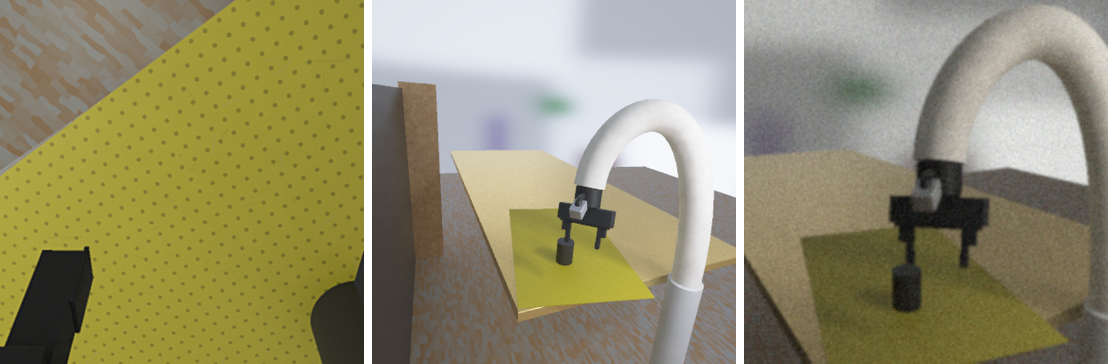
Input: Report the depth value at the cylinder located at 345,329. Report lengths in m.
Output: Around 0.229 m.
Input: Looking at this photo, is the surface at 168,9 farther from the camera than the surface at 9,311?
Output: Yes.
Input: Which object has the greater depth, the surface at 30,27 or the surface at 194,60?
Output: The surface at 30,27.
Input: Taking 0.53 m as the threshold, is the surface at 238,41 beyond it from the camera?
Output: No.
